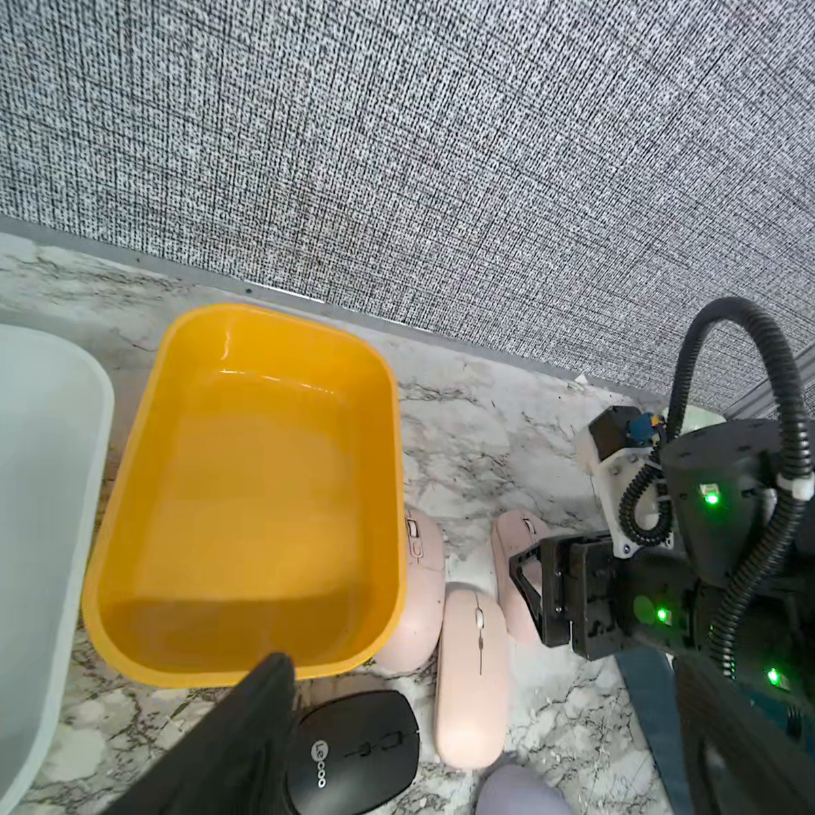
I need to center on the yellow tub located at (246, 558). Shift left or right?
=> Left, that's it.
So is the black mouse located at (355, 748) left of the fingers, or right of them?
=> That's left.
Looking through the gripper camera, what's the vertical distance between the gripper's aim line and the black mouse located at (355, 748)?
=> Go 18.8 centimetres down.
How far ahead along the tool axis is the black mouse located at (355, 748) from the TCP?
=> Something like 8.9 centimetres.
